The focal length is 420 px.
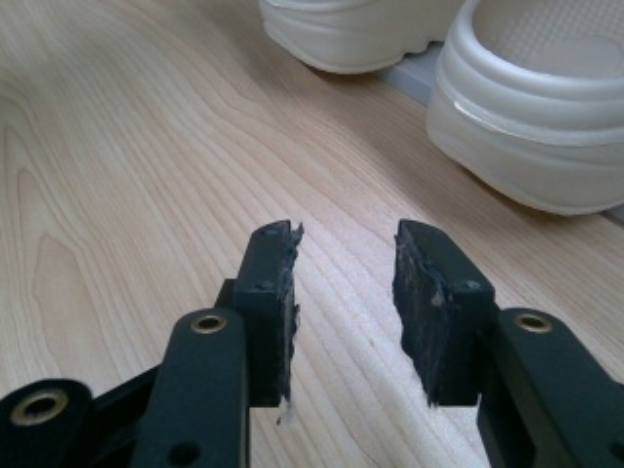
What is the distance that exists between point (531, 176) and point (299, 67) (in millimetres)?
159

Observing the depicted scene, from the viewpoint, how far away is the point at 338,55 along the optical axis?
0.202 metres

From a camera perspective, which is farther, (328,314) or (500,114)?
(328,314)

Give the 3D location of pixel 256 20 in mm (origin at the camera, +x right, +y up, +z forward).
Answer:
(-38, 145, 285)

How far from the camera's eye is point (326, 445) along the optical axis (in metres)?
0.136

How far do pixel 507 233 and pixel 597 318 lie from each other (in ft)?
0.140

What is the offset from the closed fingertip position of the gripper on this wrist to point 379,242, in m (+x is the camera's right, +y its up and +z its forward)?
(0.019, 0.005, 0.062)

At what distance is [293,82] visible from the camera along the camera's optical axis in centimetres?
24.2

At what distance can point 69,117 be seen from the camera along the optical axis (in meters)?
0.260

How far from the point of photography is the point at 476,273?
79mm

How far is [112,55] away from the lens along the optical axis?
0.958 ft

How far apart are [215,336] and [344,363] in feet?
0.298

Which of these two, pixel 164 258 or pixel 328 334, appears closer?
pixel 328 334

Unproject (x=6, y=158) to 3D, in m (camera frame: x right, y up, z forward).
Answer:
(-0.181, 0.045, 0.248)

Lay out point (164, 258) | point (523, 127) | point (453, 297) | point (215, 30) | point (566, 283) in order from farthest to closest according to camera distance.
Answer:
point (215, 30) → point (164, 258) → point (566, 283) → point (523, 127) → point (453, 297)

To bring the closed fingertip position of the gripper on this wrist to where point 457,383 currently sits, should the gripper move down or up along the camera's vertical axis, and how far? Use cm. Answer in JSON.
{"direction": "down", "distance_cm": 2.0}

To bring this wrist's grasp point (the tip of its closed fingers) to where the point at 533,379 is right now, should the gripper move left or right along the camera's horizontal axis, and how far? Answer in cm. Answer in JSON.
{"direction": "right", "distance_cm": 2.3}

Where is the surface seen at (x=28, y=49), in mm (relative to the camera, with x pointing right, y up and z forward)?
(-215, 140, 318)

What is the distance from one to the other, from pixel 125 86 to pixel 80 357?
0.177 meters

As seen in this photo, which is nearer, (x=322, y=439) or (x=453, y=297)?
(x=453, y=297)

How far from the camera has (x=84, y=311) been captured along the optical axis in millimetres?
180

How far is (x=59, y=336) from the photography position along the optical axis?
0.176 metres

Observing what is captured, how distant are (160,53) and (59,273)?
16.6 cm

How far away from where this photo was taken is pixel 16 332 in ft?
0.592

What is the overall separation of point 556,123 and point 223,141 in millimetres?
157

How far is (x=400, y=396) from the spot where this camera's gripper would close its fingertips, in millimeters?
58

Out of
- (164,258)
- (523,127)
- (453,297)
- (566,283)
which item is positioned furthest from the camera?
(164,258)
